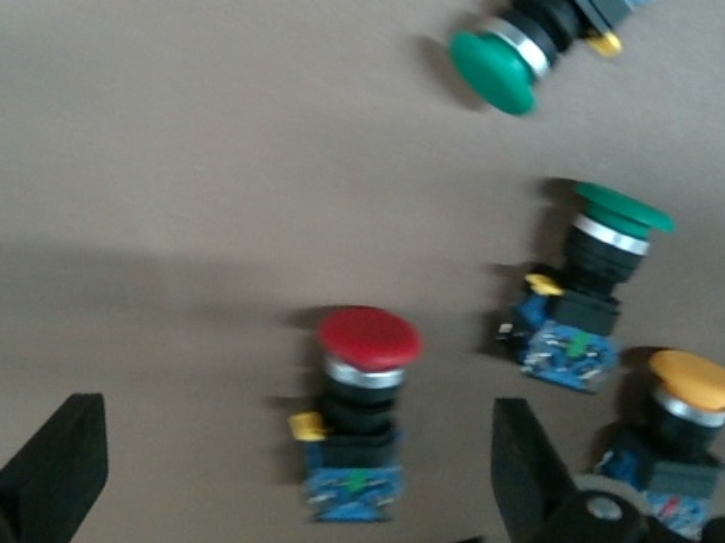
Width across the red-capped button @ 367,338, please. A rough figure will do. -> approximately 4 centimeters
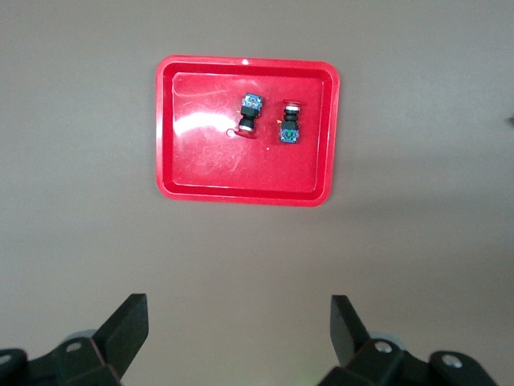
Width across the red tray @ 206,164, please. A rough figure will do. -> approximately 33 centimeters
